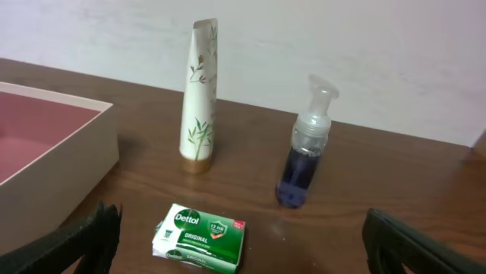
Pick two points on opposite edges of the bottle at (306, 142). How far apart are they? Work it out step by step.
Actual size ≈ 4.0 cm
Endpoints: (291, 138), (323, 147)
Size in pixels = √((323 − 291)² + (147 − 138)²) = 33 px
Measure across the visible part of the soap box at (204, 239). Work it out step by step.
Actual size ≈ 8.9 cm
Endpoints: (156, 227), (242, 249)
Size in pixels = √((242 − 156)² + (249 − 227)²) = 89 px
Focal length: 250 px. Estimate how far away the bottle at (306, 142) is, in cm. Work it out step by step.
Distance from the camera = focal length × actual size / size in pixels = 250 × 4.0 / 33 = 30.3 cm
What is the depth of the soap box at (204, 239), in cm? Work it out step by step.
Distance from the camera = focal length × actual size / size in pixels = 250 × 8.9 / 89 = 25.0 cm
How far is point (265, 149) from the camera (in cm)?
45.5
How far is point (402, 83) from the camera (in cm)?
55.2
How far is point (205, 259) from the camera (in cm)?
23.6
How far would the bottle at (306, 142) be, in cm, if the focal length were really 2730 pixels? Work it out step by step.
Distance from the camera = focal length × actual size / size in pixels = 2730 × 4.0 / 33 = 330.9 cm
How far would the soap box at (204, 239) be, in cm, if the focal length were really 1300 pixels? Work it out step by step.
Distance from the camera = focal length × actual size / size in pixels = 1300 × 8.9 / 89 = 130.0 cm
